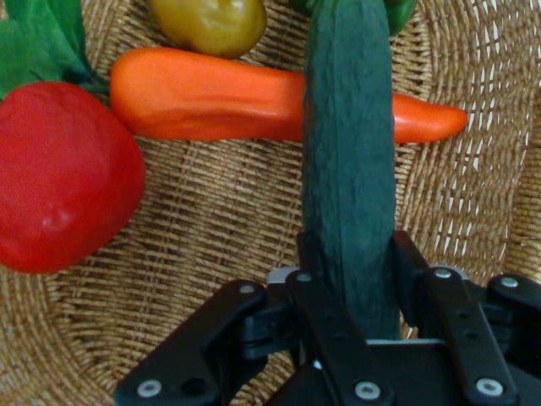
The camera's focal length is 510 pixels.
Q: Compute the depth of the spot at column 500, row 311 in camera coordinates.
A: ~14.3 cm.
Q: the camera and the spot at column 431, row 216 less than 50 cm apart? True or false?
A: True.
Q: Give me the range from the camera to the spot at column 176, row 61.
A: ~23.9 cm.
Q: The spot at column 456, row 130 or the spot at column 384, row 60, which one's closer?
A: The spot at column 384, row 60.
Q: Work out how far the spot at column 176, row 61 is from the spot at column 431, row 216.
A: ~14.9 cm.
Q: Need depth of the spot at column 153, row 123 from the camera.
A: ~24.2 cm.
